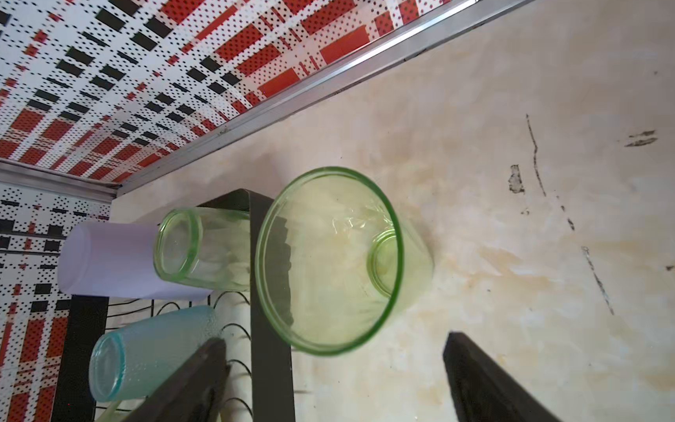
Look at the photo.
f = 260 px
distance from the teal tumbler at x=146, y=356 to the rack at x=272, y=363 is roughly 121 millimeters
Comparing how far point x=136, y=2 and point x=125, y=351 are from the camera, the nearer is point x=125, y=351.
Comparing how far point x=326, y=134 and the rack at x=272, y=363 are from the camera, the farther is point x=326, y=134.
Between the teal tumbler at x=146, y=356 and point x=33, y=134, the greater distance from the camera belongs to point x=33, y=134.
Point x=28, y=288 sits 506 millimeters from the camera.
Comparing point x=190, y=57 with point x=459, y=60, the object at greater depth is point x=190, y=57.
